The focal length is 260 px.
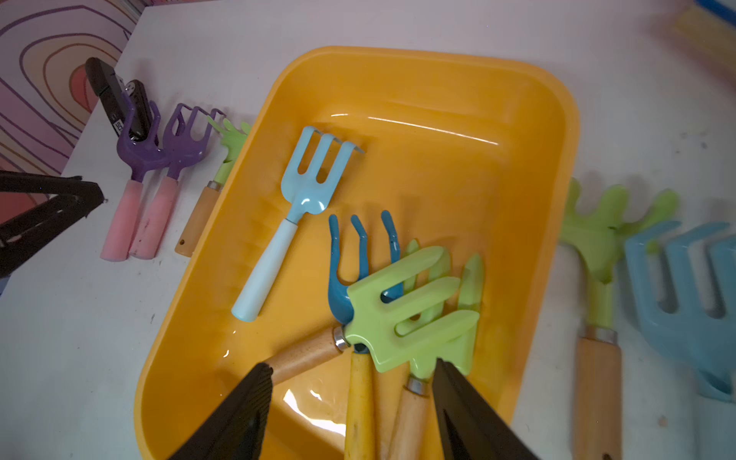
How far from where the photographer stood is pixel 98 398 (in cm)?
30.4

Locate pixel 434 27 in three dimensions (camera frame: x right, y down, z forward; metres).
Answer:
(0.092, -0.221, 0.301)

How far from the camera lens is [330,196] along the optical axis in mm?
251

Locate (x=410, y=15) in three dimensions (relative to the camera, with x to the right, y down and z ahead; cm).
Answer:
(6.7, -24.4, 31.5)

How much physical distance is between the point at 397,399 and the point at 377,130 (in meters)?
0.242

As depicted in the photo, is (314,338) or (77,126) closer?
(314,338)

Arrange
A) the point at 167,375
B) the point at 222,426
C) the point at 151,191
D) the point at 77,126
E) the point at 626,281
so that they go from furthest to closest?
the point at 77,126, the point at 151,191, the point at 167,375, the point at 626,281, the point at 222,426

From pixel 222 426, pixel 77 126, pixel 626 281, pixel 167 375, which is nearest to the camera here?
pixel 222 426

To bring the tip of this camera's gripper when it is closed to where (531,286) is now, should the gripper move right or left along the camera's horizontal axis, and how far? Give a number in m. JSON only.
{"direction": "right", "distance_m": 0.102}

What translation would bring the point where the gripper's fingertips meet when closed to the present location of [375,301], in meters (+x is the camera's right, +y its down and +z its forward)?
(0.016, 0.007, 0.125)

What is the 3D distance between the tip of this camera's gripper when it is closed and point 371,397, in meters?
0.138

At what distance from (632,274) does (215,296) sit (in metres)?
0.341

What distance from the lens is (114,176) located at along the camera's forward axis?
40.1cm

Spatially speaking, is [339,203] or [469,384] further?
[339,203]

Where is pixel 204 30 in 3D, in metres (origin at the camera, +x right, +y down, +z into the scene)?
(-0.253, -0.310, 0.430)

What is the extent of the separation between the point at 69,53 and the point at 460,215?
28.66 inches

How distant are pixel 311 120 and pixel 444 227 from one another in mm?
182

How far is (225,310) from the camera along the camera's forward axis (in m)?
0.263

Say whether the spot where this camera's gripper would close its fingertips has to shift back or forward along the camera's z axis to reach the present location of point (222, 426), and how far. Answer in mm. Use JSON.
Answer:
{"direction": "back", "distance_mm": 31}

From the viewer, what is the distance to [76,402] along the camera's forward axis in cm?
31.3

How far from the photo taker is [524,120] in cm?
20.1

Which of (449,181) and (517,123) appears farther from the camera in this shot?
(449,181)

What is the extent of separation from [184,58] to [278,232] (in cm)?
37.3

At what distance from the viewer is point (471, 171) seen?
242 millimetres

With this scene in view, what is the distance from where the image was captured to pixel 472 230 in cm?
22.9

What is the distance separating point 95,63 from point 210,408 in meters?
0.487

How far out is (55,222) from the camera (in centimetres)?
19.4
